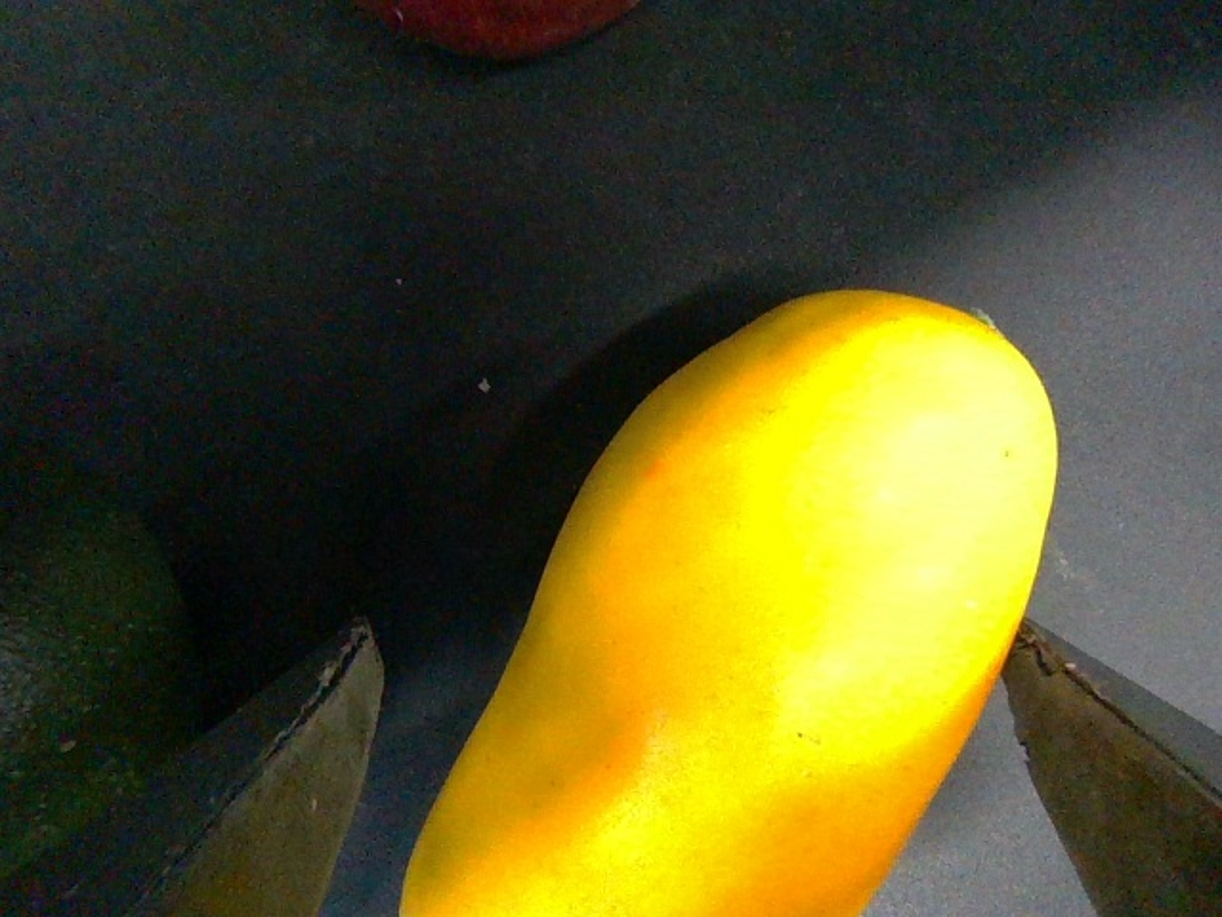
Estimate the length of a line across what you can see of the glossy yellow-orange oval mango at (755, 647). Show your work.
Real size ≈ 5.7 cm
Edge pixels: (552, 553), (962, 744)
Apparent size = √((962 - 552)² + (744 - 553)²) = 452 px
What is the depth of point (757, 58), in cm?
14.6
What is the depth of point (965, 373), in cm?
9.1
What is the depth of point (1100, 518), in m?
0.14
